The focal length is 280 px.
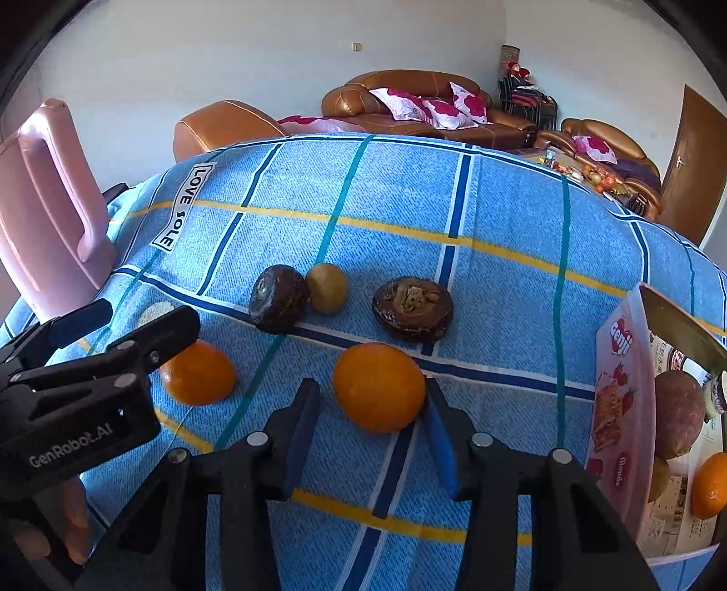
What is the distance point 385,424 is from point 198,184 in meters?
0.257

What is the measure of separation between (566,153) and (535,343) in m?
3.097

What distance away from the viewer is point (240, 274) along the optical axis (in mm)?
178

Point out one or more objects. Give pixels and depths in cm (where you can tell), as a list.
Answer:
- large purple-brown fruit [677,418]
- small yellow-brown fruit [327,287]: 14.6 cm
- blue checked cloth [500,236]: 15.9 cm
- dark wrinkled fruit [277,297]: 13.4 cm
- pink box [623,399]
- brown flattened fruit [412,308]: 13.4 cm

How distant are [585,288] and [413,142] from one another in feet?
0.534

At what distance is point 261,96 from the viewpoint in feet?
4.962

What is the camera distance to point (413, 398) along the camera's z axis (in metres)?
0.099

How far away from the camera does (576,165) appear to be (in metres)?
1.258

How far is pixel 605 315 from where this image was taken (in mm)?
139

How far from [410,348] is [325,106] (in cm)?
241.0

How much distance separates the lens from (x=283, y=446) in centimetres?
7.3

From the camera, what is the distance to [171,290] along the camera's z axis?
0.175m

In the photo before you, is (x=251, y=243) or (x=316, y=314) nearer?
(x=316, y=314)

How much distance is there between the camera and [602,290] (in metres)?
0.140

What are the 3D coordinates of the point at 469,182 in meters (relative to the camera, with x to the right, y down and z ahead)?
(0.070, -0.089, 0.166)

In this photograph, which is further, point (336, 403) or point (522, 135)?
point (522, 135)

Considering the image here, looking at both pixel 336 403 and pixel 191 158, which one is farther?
pixel 191 158

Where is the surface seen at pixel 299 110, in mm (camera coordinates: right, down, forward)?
(-539, -1636, 1774)
